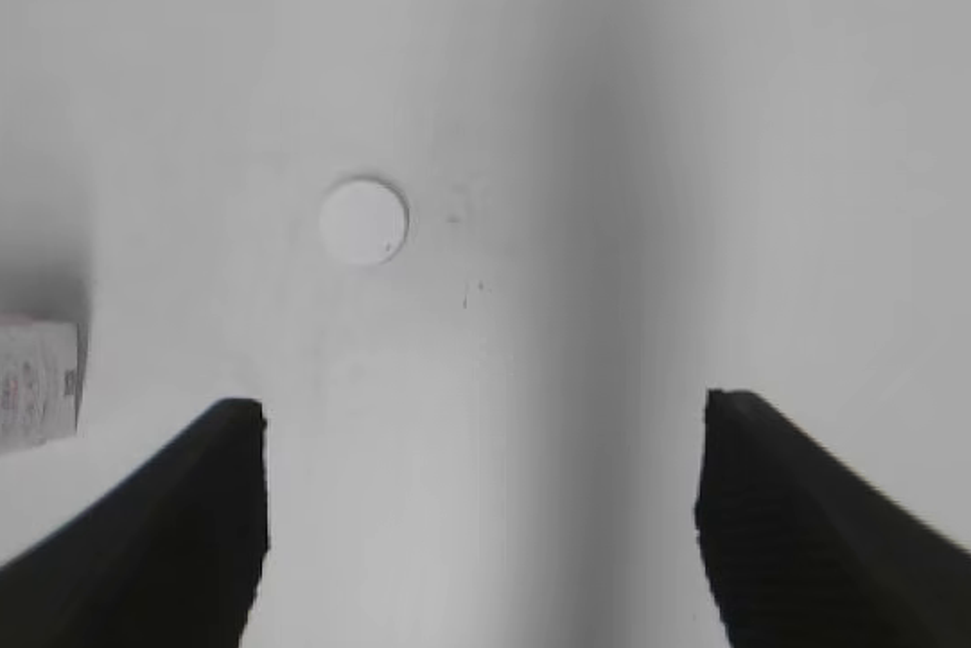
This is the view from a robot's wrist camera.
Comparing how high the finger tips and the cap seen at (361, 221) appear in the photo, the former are lower.
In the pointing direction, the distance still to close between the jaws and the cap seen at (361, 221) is 266 millimeters.
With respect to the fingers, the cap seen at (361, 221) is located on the left.
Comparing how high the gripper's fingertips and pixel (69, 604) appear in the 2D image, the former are higher.
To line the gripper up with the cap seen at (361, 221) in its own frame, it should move 51 millimeters to the left and 66 millimeters down.
